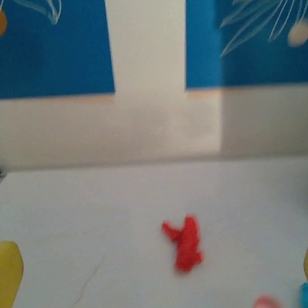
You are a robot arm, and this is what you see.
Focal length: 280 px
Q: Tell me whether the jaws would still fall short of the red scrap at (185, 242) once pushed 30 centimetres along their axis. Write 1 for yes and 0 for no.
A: 0
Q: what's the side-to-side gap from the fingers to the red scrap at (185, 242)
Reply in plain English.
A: The side-to-side move that centers the gripper on the red scrap at (185, 242) is 3.1 centimetres to the right.
